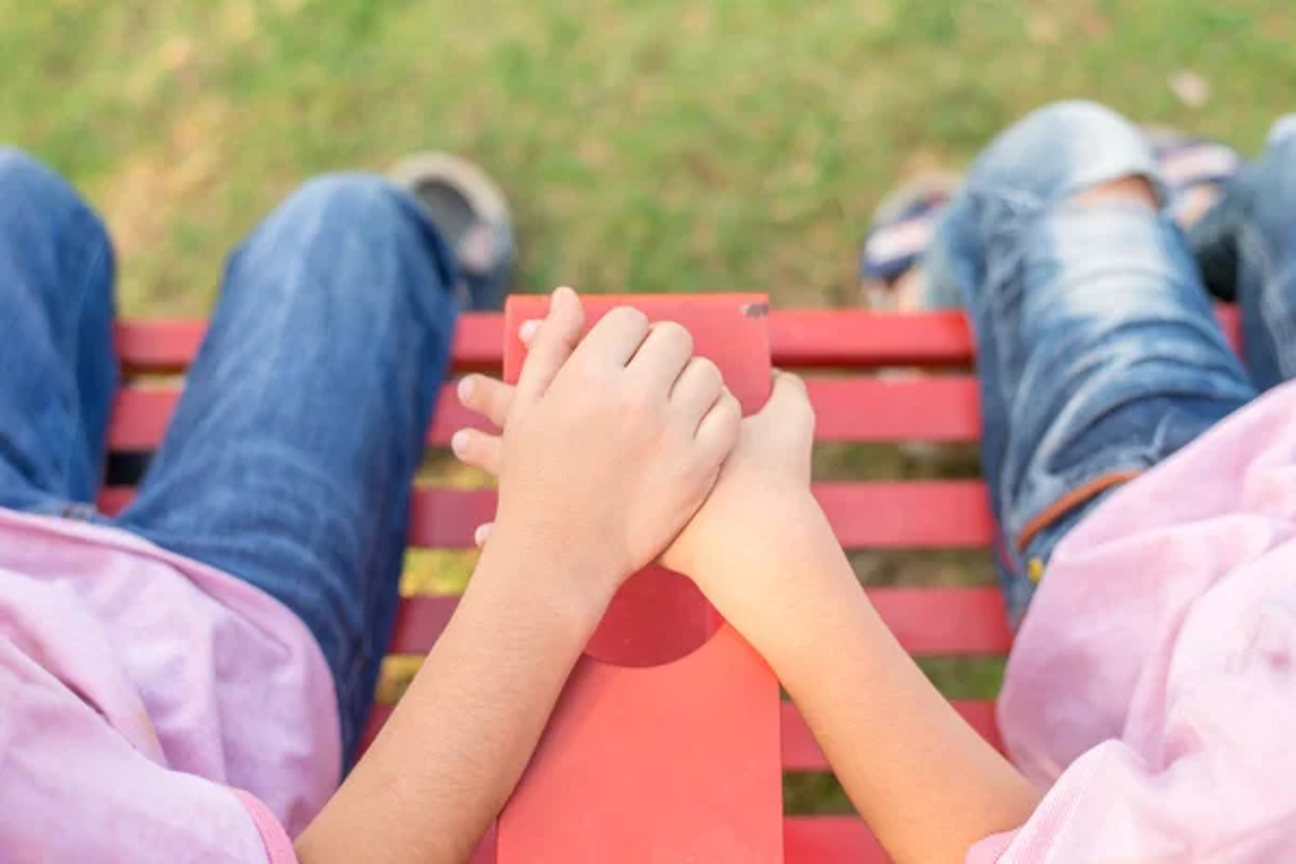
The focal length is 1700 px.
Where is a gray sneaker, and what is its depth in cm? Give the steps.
Pixel: (465, 223)
Opposite edges: (428, 154), (502, 307)
Span in pixels = √((502 - 428)² + (307 - 154)²) = 170 px
Real span ≈ 12.6 cm
Distance = focal length × real span / span in pixels = 1700 × 12.6 / 170 = 126.0 cm
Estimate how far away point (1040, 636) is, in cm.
86.7
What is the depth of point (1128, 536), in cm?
84.3
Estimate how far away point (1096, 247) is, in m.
0.96
